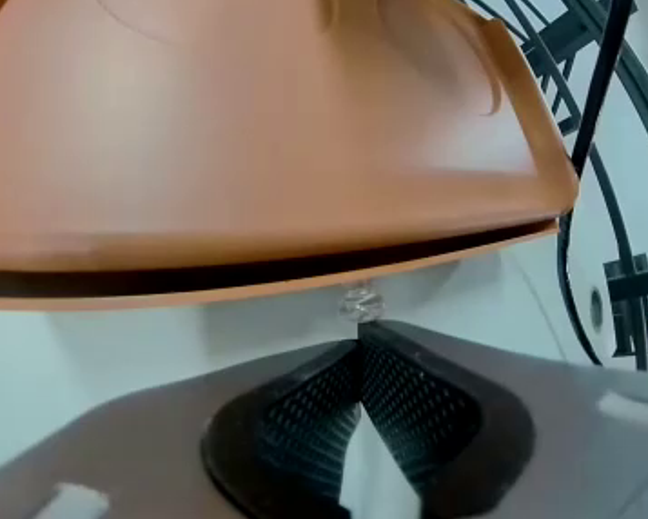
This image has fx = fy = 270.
What distance separates the spot at pixel (380, 409) from the camera in centimeters?
Around 10 cm
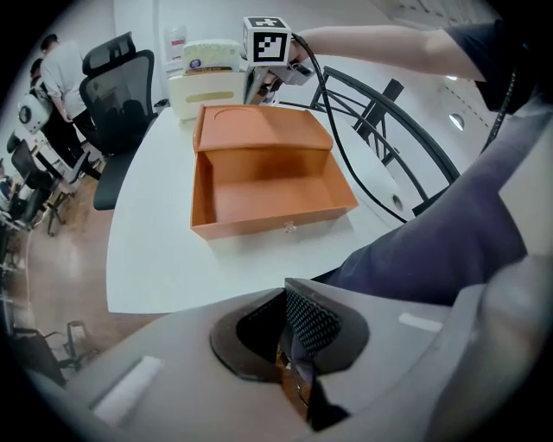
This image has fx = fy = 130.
What distance separates the spot at pixel (251, 299) from the camera in centimeters?
Around 8 cm
